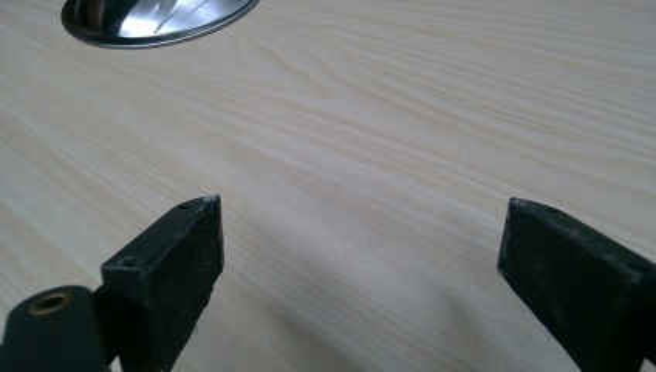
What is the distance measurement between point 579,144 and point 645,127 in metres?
0.035

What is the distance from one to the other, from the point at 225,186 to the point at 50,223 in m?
0.075

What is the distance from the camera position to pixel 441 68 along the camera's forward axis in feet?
0.630

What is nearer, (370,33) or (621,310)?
(621,310)

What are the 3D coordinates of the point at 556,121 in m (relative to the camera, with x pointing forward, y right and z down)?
(0.164, 0.113, -0.031)

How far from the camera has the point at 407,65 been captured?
7.66 inches

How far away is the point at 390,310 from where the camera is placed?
11.7cm

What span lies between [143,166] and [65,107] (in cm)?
7.3

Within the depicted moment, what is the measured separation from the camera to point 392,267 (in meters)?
0.126

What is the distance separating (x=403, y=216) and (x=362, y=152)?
0.123 ft

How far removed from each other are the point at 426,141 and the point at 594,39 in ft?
0.452

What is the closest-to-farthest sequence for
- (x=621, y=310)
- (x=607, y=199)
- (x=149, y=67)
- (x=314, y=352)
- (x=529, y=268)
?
(x=621, y=310)
(x=529, y=268)
(x=314, y=352)
(x=607, y=199)
(x=149, y=67)

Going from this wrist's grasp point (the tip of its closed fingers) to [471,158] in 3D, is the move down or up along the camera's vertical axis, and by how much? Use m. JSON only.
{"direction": "up", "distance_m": 0.019}

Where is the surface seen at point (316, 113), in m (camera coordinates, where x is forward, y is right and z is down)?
(0.175, -0.006, -0.037)

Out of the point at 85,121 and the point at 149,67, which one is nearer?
the point at 85,121

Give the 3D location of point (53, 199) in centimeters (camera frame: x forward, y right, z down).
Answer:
(15.1, -12.4, 0.6)

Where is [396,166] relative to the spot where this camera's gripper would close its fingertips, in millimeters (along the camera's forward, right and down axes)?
(41, 23, -15)

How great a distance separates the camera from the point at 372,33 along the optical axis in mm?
216

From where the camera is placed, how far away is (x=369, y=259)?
0.421 ft

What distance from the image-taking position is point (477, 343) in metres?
0.111

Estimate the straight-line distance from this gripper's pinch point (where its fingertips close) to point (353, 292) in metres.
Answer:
0.033

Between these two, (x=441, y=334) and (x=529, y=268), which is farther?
(x=441, y=334)

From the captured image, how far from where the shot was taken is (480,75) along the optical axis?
0.187 m

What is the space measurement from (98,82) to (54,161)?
0.060m

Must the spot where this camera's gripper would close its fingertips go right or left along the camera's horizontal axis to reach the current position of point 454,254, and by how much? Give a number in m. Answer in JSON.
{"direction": "right", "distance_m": 0.039}

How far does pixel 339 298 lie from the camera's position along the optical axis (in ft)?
0.396

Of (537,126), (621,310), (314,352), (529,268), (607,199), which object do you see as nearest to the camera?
(621,310)
